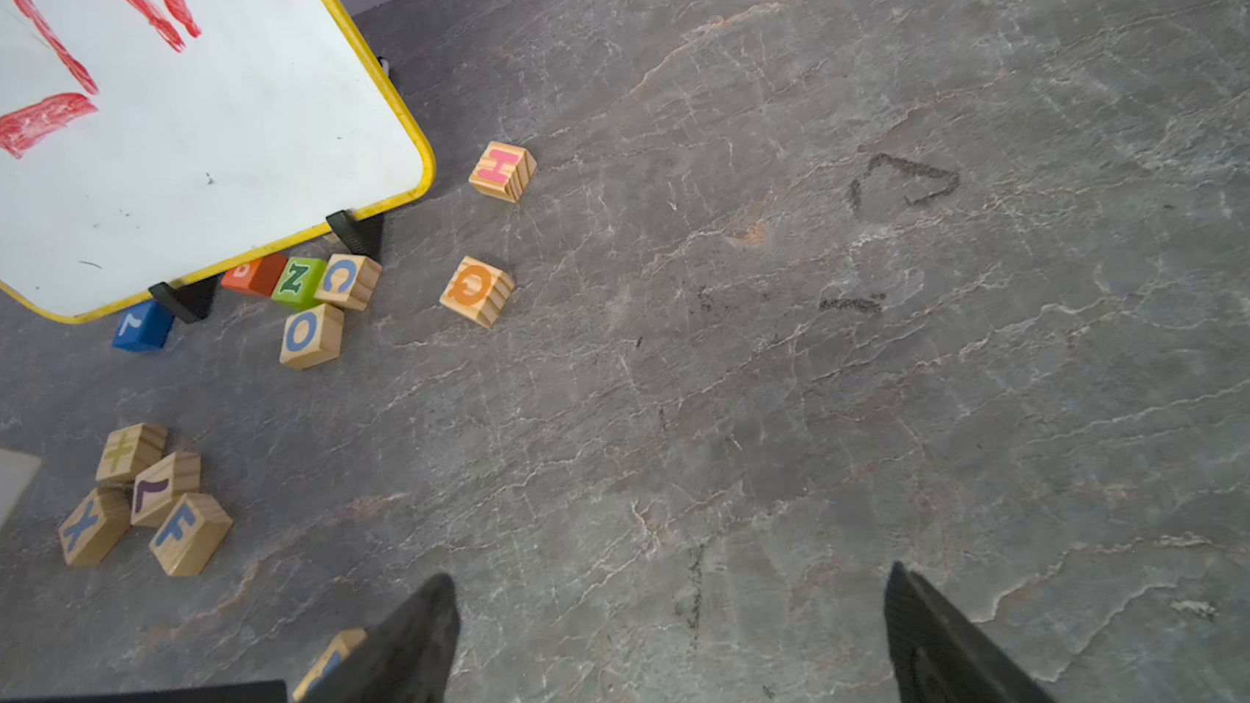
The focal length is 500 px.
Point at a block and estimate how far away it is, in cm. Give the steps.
Location: (196, 526)
Edges: (165, 518), (213, 551)
Size in the image = √((213 − 165)² + (551 − 518)²) = 58 px
True size ≈ 3.2 cm
Depth = focal length × true size ÷ size in the image = 500 × 3.2 ÷ 58 = 27.6 cm
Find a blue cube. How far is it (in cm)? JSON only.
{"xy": [142, 332], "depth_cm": 34.5}
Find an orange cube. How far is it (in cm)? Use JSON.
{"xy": [255, 276], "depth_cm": 33.3}
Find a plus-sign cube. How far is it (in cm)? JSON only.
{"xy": [132, 452], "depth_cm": 30.4}
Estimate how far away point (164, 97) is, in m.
0.269
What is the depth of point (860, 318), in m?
0.225
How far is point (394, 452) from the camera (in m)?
0.268
